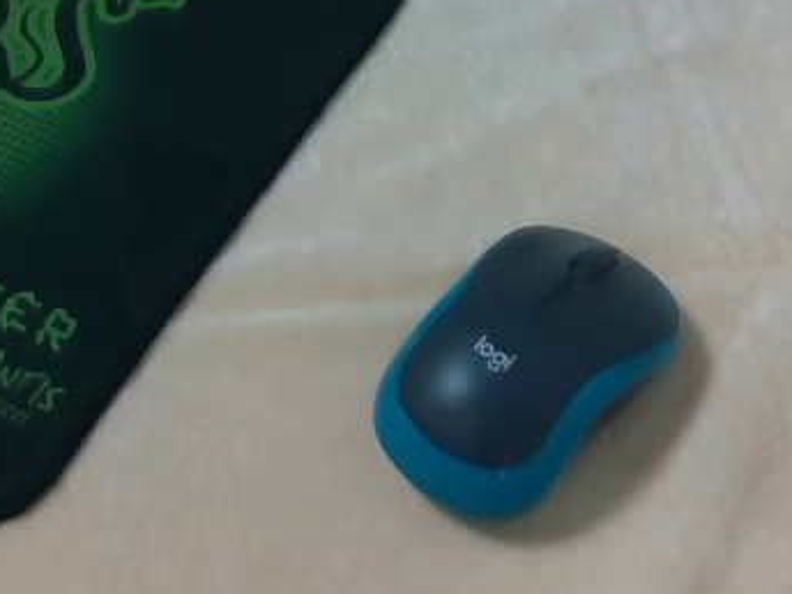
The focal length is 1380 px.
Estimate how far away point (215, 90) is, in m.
0.494
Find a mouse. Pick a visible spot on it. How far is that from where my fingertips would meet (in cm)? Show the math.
Where the fingertips would meet: pixel (297, 450), depth ~ 12.0 cm
Mouse: pixel (556, 328), depth ~ 37.5 cm
Ahead = object depth - fingertip depth = 37.5 - 12.0 = 25.5 cm
Right of the fingertips ~ 8.0 cm
Down from the fingertips ~ 3.2 cm
Straight-line distance = sqrt(ahead**2 + right**2 + down**2) = sqrt(25.5**2 + 8.0**2 + 3.2**2) = 26.9 cm
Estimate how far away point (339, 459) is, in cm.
39.7
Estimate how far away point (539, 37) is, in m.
0.498
